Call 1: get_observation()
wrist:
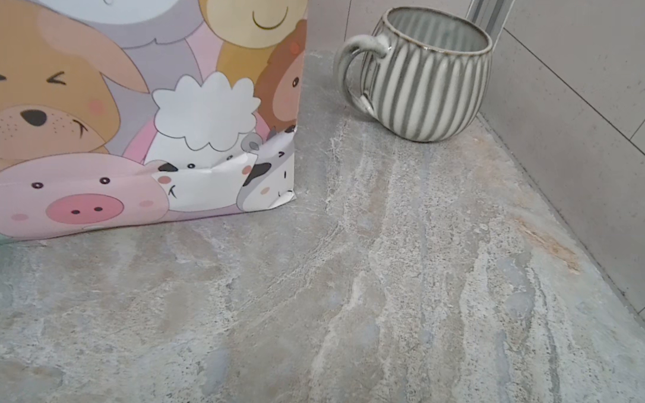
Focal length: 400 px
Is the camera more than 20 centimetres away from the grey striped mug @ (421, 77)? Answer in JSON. {"result": true}
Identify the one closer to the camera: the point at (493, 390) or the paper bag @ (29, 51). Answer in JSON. {"result": "paper bag @ (29, 51)"}
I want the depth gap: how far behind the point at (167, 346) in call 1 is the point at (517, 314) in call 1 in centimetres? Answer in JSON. {"result_cm": 3.9}
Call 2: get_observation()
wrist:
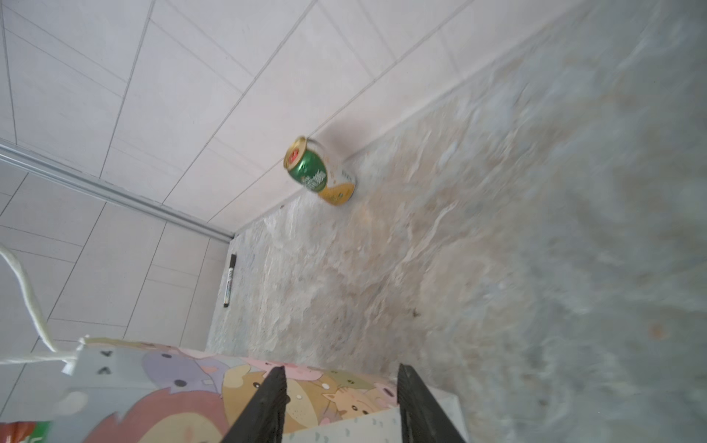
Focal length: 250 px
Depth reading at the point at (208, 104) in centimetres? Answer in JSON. {"result_cm": 41.9}
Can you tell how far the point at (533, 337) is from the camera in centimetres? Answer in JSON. {"result_cm": 20.9}
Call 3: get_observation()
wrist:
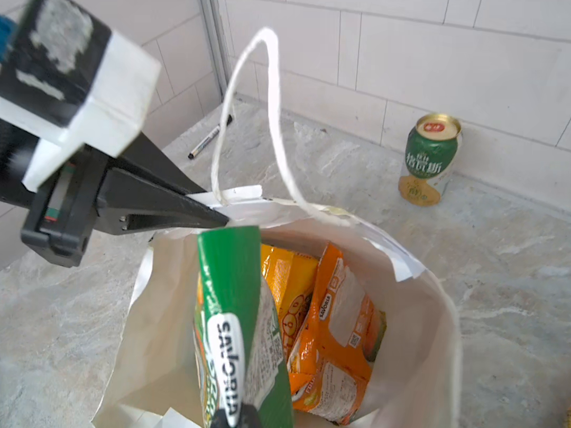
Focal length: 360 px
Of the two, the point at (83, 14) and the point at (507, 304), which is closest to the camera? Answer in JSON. {"result": "point at (83, 14)"}
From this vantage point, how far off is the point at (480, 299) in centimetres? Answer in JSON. {"result_cm": 47.1}
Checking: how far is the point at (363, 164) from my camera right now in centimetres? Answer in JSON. {"result_cm": 64.4}
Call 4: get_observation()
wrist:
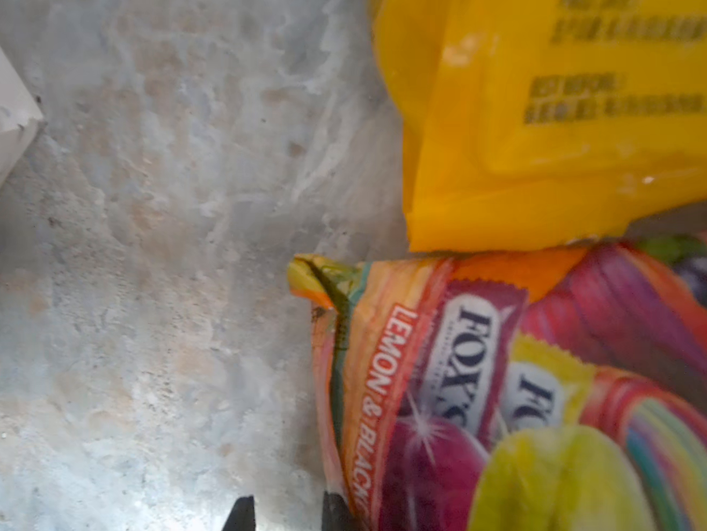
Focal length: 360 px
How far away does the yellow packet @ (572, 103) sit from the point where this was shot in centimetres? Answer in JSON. {"result_cm": 7.4}
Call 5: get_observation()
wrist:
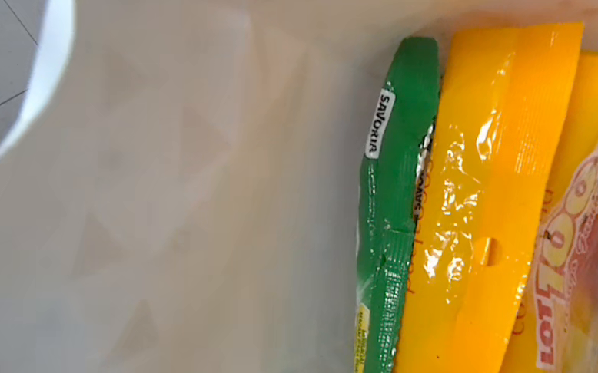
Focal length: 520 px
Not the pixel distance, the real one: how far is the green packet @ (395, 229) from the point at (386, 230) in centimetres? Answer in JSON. {"result_cm": 0.3}
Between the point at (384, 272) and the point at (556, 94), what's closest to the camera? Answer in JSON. {"result": "point at (556, 94)"}
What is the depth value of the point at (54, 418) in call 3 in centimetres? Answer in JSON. {"result_cm": 40.0}
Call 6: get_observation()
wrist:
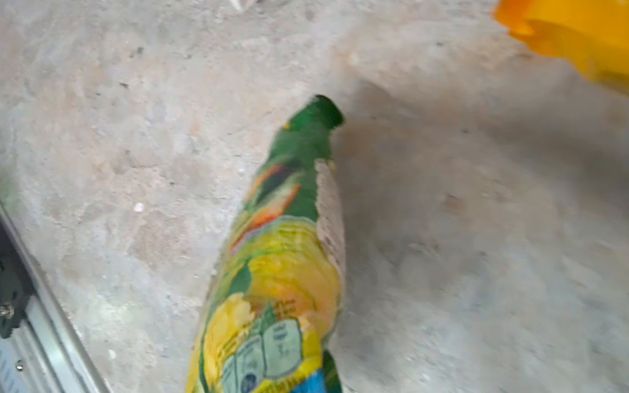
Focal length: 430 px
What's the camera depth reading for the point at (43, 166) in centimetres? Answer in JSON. {"result_cm": 34.6}
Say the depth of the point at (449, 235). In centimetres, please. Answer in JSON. {"result_cm": 19.6}
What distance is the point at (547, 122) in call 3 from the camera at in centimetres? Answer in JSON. {"result_cm": 51.5}
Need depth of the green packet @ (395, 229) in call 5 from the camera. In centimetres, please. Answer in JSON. {"result_cm": 16.6}
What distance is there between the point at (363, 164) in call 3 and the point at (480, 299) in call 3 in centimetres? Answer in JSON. {"result_cm": 26.9}
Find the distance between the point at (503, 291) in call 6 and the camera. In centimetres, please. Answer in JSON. {"result_cm": 18.9}
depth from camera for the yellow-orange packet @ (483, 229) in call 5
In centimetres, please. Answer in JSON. {"result_cm": 14.8}
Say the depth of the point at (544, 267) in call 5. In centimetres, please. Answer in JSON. {"result_cm": 14.7}
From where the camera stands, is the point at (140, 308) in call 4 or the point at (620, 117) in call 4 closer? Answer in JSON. {"result": "point at (620, 117) in call 4"}
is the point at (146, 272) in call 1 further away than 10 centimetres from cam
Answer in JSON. {"result": true}
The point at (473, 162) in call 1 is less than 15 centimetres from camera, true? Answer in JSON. {"result": false}
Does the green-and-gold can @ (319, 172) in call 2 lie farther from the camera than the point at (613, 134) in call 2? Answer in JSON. {"result": true}
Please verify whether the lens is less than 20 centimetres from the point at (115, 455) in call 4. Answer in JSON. {"result": true}
